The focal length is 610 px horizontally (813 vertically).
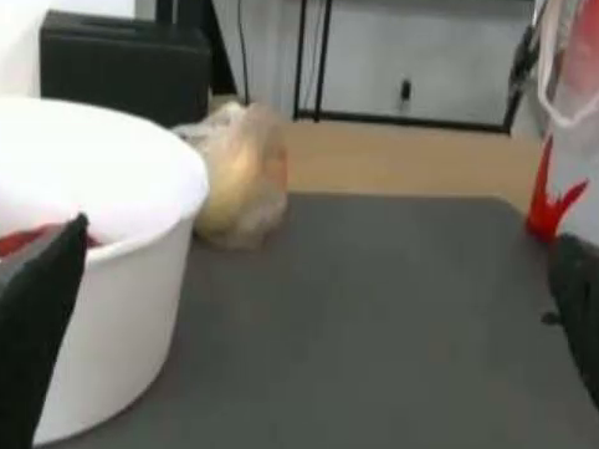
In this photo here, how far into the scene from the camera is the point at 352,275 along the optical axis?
0.523 meters

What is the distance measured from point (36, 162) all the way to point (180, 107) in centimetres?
31.1

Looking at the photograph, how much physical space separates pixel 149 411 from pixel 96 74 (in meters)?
0.438

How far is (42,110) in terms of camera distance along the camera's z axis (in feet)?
1.462

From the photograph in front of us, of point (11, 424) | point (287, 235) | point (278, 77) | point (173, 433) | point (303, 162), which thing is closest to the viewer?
point (11, 424)

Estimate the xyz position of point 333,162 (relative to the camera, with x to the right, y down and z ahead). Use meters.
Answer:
(0.042, -0.059, 0.766)

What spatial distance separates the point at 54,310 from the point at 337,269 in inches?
16.78

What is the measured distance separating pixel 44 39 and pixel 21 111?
26.2 cm

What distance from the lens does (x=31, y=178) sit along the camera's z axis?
17.43 inches

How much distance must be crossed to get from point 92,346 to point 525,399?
0.284 m

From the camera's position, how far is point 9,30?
77.8 centimetres

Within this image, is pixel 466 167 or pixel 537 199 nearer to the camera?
pixel 537 199

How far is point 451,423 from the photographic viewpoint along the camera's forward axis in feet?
1.251

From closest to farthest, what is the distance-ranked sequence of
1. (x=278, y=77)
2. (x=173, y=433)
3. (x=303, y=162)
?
(x=173, y=433)
(x=303, y=162)
(x=278, y=77)

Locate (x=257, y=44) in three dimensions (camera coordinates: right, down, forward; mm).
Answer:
(-215, -692, 3111)

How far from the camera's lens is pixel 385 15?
327.9 centimetres

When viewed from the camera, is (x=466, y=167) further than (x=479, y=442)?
Yes

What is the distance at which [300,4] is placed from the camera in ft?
10.079

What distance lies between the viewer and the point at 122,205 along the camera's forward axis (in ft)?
1.441

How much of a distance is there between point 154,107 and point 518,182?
1.556ft

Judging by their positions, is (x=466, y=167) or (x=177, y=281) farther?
(x=466, y=167)

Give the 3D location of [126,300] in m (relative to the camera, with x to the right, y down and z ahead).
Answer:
(-0.088, 0.029, 0.300)

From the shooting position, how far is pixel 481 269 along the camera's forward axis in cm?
57.0
